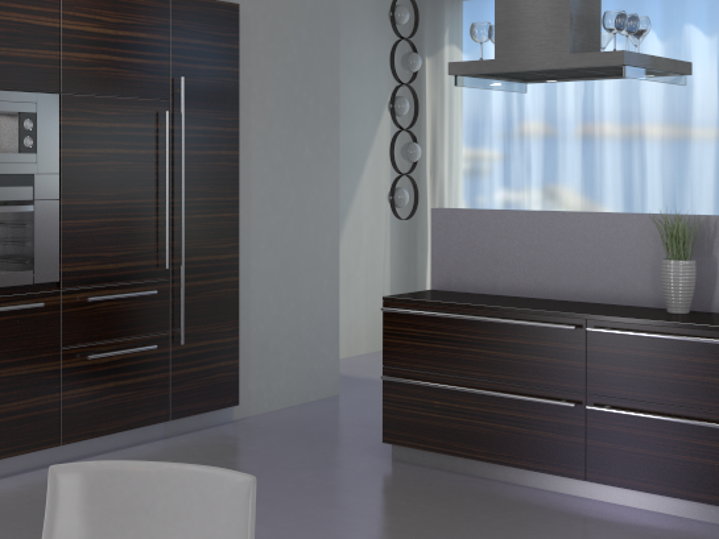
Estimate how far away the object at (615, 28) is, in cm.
597.8
